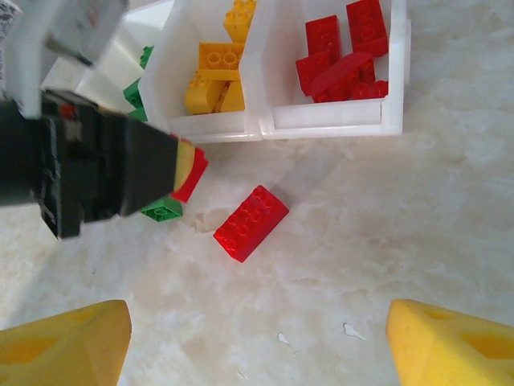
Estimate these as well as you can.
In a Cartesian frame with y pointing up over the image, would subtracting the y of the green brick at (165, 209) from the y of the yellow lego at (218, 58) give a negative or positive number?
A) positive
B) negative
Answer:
A
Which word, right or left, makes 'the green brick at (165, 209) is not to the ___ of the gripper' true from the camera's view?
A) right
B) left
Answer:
A
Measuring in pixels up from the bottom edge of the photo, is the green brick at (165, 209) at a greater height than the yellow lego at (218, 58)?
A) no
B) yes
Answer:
A
